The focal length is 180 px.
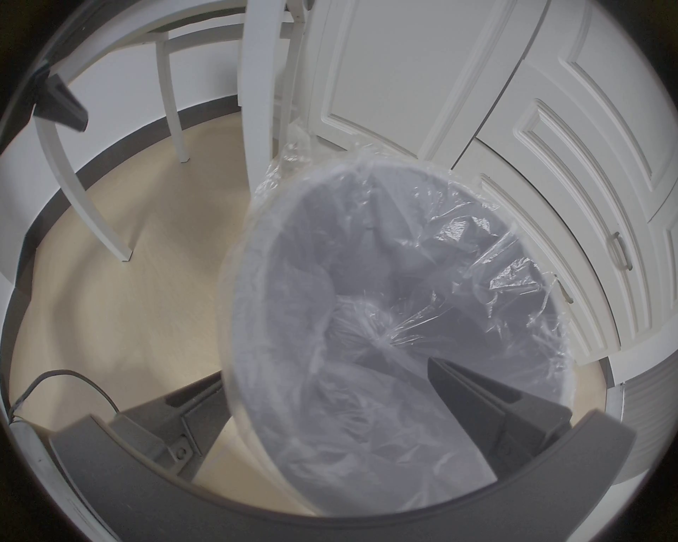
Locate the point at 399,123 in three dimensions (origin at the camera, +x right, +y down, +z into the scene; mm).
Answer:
(128, -315, 314)

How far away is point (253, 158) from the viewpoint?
0.518ft

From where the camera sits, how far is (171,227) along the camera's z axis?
0.308 metres

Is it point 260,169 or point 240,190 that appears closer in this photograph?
point 260,169

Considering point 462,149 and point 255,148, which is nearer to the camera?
point 255,148

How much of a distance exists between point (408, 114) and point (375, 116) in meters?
0.078

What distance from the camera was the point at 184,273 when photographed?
0.273m

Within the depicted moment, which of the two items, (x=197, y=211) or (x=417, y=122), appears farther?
(x=197, y=211)

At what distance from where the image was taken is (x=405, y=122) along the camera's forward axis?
305mm

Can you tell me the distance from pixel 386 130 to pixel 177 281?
0.524 m

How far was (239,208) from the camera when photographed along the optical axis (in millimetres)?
371

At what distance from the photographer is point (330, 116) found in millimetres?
389

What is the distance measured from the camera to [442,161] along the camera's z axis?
31.4cm

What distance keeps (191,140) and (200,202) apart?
16.93 inches

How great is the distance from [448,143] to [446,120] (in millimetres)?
45

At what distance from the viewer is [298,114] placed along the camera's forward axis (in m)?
0.428

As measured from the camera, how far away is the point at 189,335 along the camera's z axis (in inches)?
9.11

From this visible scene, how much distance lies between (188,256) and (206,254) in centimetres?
4.0

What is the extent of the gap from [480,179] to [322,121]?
16.13 inches

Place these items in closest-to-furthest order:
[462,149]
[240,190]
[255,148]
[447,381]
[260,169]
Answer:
[447,381], [255,148], [260,169], [462,149], [240,190]

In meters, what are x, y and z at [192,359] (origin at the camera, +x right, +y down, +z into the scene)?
(-0.222, 0.133, 0.216)

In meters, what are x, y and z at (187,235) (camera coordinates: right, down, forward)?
(-0.314, -0.074, 0.308)

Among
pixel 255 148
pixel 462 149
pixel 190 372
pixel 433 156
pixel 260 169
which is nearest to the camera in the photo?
pixel 255 148
